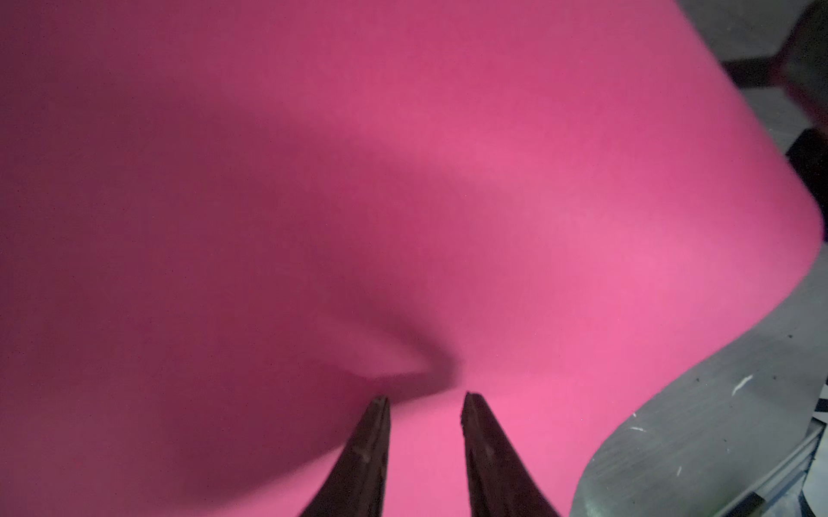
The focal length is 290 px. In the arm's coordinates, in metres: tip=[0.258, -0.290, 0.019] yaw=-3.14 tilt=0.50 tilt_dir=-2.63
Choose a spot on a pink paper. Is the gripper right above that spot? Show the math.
Pink paper: at (237, 252)
Where the gripper would land: (416, 405)
Offset right in the image: about -0.046 m
Offset up in the image: about 0.055 m
Image right, in the arm's axes = (cos(yaw), sin(yaw)) = (cos(-3.14), sin(-3.14)) = (-1.000, -0.002)
Image up, in the arm's axes = (-sin(yaw), cos(yaw)) = (0.002, -1.000)
Move = offset right * image right + offset up * image up = -0.046 * (-1.000, -0.002) + 0.055 * (0.002, -1.000) = (0.046, -0.055) m
Goal = tip + move = (0.258, -0.290) + (0.046, -0.055) = (0.304, -0.345) m
Distance to move = sqrt(0.046^2 + (-0.055)^2) = 0.072 m
Lined up (within 0.02 m)? 0.072 >= 0.02, so no
